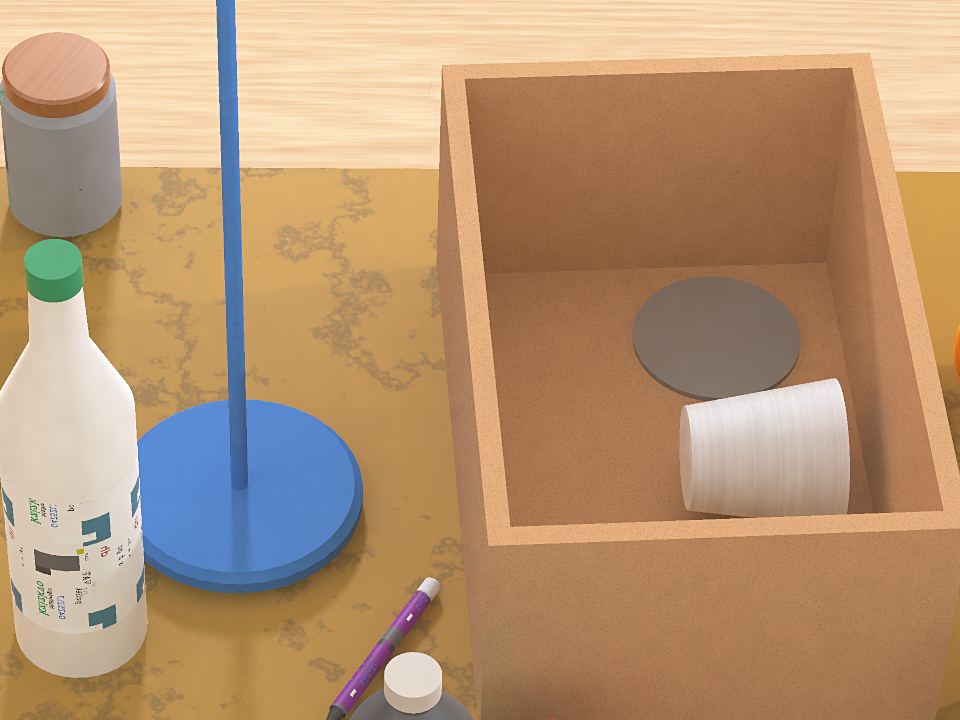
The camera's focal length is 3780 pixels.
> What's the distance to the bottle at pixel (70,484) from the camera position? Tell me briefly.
Its depth is about 2.04 m.
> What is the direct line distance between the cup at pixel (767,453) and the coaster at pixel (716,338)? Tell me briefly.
I'd say 0.17 m.
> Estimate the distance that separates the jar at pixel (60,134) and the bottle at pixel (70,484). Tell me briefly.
The distance is about 0.36 m.
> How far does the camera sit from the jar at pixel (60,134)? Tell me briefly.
Somewhere near 2.33 m.
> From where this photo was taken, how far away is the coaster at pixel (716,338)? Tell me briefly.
Roughly 2.35 m from the viewpoint.
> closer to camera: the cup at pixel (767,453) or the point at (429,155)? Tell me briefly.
The cup at pixel (767,453) is closer to the camera.
